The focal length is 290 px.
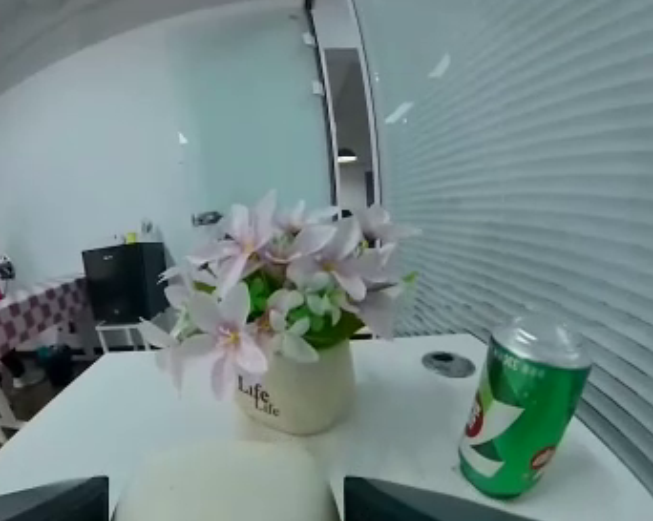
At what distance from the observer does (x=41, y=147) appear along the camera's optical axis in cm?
155.4

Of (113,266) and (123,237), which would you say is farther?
(123,237)

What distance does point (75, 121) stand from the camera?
1594 mm

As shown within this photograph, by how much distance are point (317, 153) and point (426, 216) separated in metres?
1.32

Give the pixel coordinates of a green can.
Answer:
[520,411]

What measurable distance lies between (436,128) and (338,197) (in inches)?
51.41

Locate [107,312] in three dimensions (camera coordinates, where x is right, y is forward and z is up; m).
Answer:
(-1.371, 1.454, -0.268)

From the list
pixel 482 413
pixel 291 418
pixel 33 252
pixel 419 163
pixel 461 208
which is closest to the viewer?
pixel 482 413

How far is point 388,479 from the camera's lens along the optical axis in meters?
0.18

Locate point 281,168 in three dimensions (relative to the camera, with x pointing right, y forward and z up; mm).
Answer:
(-264, 1864, 589)

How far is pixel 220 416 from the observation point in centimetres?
23.9

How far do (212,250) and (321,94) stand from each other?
1977 millimetres

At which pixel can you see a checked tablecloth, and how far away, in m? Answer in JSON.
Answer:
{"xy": [33, 317], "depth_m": 0.964}

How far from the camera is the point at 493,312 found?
0.50m

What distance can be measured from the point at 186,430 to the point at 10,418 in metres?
1.71

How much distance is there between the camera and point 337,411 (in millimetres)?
236

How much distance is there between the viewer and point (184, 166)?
1.76 m

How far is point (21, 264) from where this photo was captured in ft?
5.24

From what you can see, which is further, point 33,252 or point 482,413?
point 33,252
